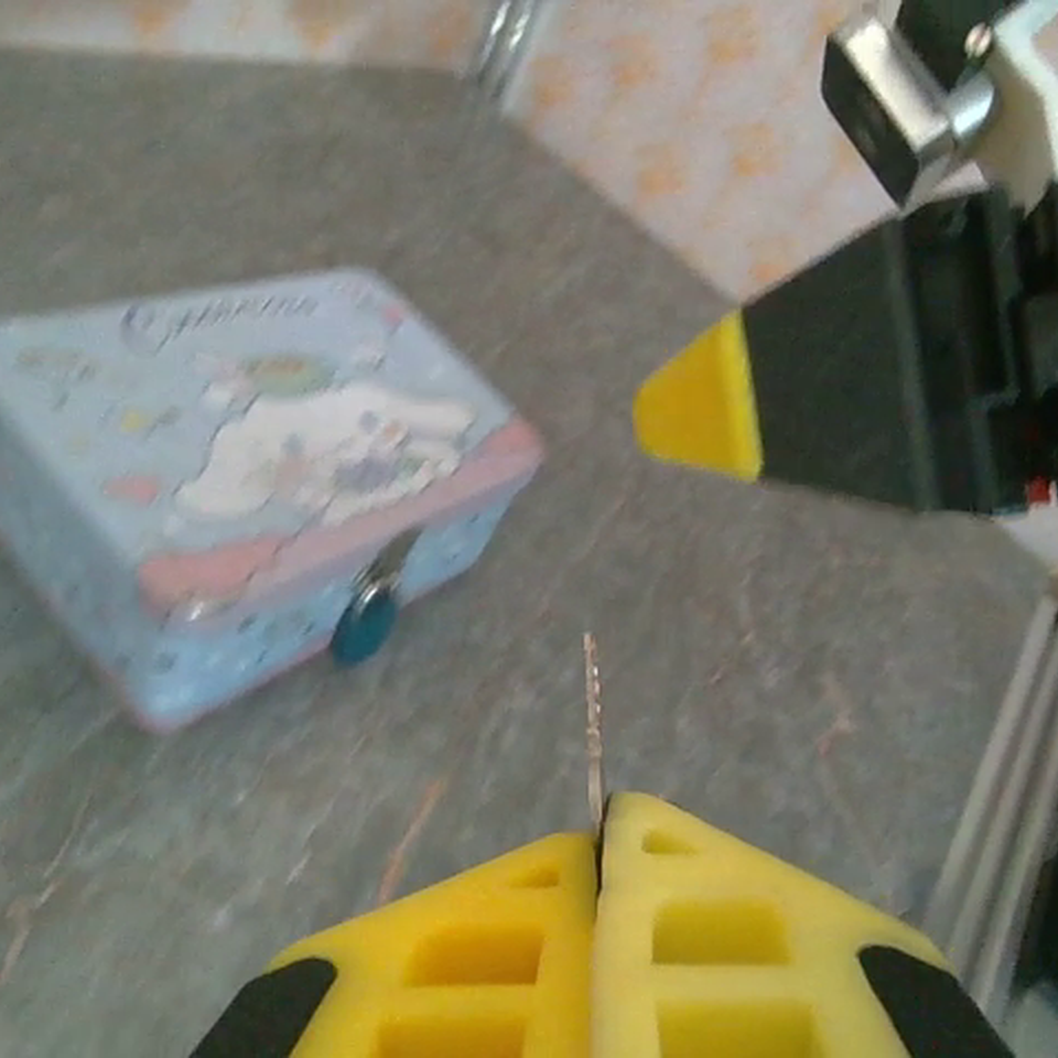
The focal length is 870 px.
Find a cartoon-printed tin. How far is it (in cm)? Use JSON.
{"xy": [223, 474], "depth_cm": 28.1}
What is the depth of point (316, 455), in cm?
30.6
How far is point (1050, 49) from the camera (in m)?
0.601
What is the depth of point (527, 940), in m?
0.070
